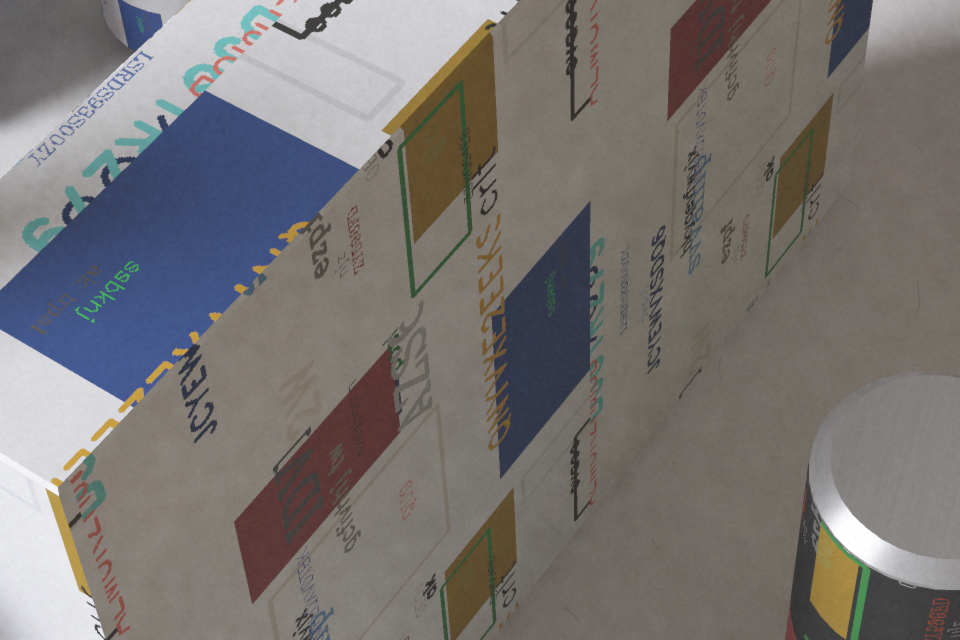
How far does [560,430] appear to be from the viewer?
575 mm

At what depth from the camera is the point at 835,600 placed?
1.580 feet

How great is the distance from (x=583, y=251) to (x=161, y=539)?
15.0 centimetres

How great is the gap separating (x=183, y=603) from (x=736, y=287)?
250 millimetres

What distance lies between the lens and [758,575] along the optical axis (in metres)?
0.612

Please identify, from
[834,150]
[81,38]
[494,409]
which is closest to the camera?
[494,409]

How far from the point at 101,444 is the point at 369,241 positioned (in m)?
0.074

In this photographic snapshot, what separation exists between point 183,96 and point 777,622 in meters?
0.245

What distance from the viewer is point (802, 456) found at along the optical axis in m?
0.635

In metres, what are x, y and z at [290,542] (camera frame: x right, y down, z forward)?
(-0.038, 0.045, 0.469)

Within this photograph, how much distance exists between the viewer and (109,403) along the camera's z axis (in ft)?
1.288

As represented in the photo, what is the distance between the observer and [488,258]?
0.489 metres

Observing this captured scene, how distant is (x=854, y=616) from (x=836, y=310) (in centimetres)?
19.8

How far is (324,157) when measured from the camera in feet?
1.394

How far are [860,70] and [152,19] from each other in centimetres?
21.6

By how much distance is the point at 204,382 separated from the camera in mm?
407

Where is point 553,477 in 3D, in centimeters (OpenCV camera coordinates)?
(1.9, 4.0, 58.7)

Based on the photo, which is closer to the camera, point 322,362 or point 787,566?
point 322,362

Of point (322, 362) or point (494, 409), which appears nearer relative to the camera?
point (322, 362)

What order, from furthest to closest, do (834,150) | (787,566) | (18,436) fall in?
(834,150), (787,566), (18,436)

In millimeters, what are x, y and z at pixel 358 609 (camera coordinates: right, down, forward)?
(-27, 64, 515)

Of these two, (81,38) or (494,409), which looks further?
(81,38)

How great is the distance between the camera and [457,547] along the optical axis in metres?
0.551
